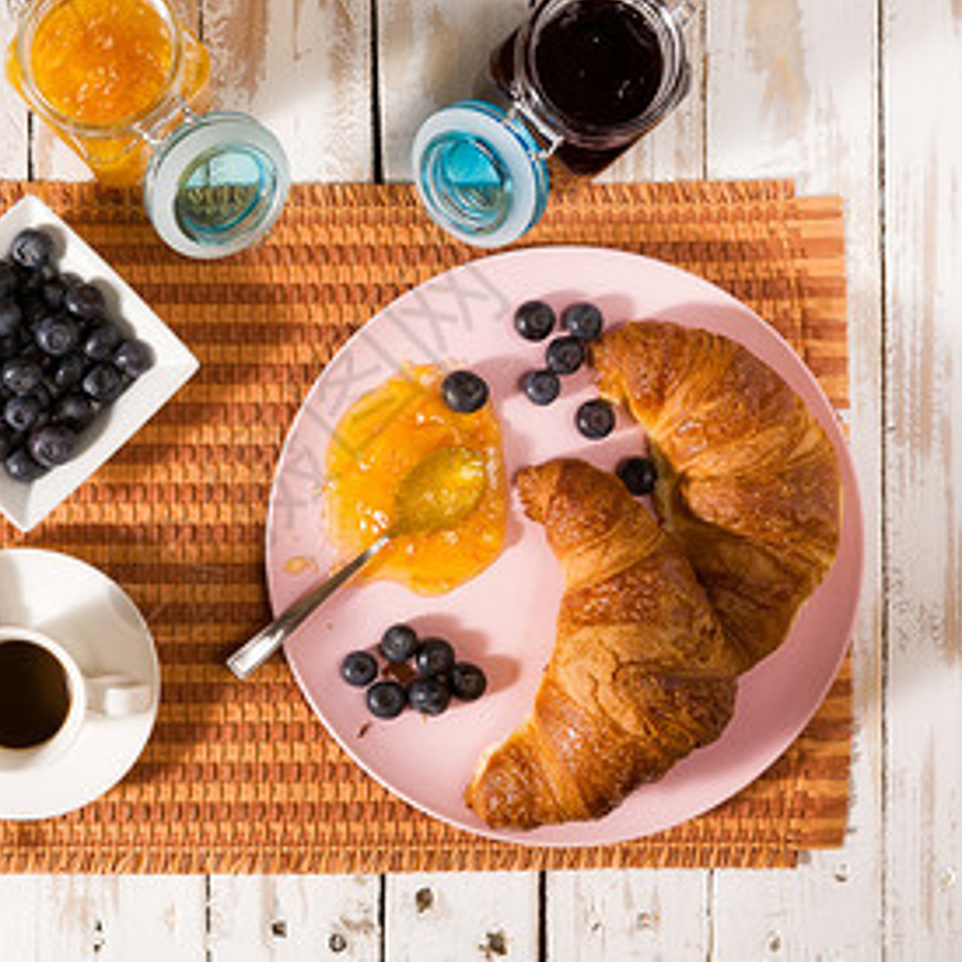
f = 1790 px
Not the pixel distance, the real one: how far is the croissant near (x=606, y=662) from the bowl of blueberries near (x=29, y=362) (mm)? 259 mm
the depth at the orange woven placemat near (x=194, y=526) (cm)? 76.7 cm
